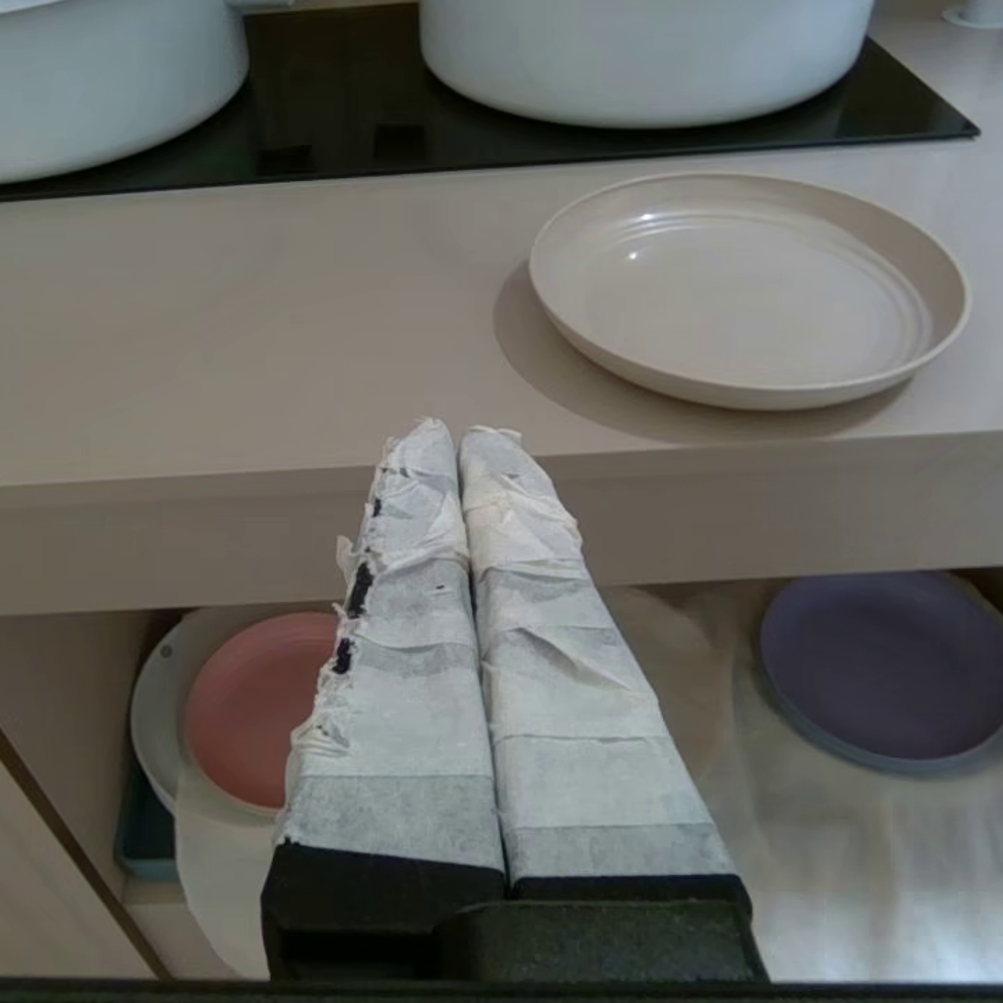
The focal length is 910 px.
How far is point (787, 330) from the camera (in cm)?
43.6
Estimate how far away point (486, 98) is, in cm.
62.9
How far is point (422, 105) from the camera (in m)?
0.658
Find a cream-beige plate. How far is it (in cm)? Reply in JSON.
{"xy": [765, 297], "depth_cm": 45.7}
